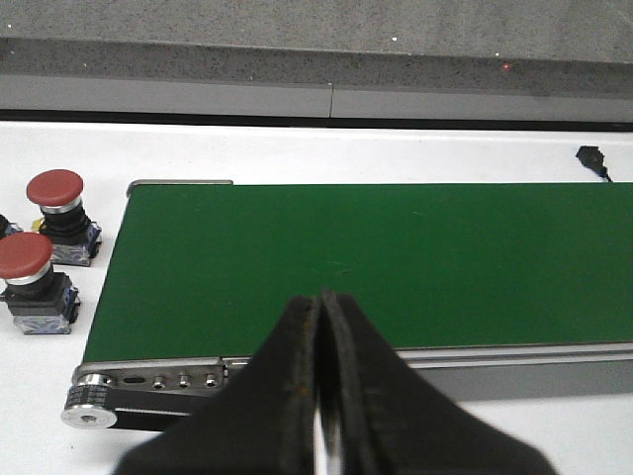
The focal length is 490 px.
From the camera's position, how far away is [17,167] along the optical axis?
480mm

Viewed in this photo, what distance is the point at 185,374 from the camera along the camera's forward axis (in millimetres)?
277

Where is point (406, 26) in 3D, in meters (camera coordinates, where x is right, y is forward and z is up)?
(0.103, 0.565, 0.220)

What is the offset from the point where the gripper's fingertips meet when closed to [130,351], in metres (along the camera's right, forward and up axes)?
(-0.106, 0.162, -0.043)

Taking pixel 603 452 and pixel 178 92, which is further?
pixel 178 92

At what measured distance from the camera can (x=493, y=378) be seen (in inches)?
12.80

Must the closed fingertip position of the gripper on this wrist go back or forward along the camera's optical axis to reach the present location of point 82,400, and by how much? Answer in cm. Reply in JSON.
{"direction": "forward", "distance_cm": 14.0}

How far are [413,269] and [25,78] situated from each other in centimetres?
44.3

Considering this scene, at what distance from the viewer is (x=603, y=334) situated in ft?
1.017

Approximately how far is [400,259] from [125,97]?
36.3cm

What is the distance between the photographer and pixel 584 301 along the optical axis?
32.9 centimetres

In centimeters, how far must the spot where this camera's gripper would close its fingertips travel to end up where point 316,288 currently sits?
20.5

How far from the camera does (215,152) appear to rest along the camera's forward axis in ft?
1.711

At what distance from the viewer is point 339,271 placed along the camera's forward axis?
332 millimetres

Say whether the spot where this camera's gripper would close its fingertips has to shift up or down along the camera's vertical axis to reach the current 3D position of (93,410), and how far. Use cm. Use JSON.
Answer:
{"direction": "down", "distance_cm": 6.7}

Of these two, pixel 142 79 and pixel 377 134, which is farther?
pixel 377 134

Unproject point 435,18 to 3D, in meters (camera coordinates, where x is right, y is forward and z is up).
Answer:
(0.142, 0.589, 0.238)

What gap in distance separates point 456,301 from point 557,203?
5.75 inches

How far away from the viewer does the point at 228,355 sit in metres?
0.282

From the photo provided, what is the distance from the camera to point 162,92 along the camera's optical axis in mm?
530

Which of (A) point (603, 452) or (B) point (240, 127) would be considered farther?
(B) point (240, 127)

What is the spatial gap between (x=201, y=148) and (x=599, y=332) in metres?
0.399

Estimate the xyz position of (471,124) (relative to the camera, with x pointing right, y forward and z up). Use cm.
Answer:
(18.6, 59.2, 11.3)

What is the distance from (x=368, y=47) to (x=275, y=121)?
133 mm

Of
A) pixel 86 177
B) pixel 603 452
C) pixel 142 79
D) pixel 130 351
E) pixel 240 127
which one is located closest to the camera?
pixel 130 351

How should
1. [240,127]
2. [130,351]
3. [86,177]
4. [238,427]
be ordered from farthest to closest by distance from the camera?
[240,127]
[86,177]
[130,351]
[238,427]

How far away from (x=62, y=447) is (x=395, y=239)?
0.254 metres
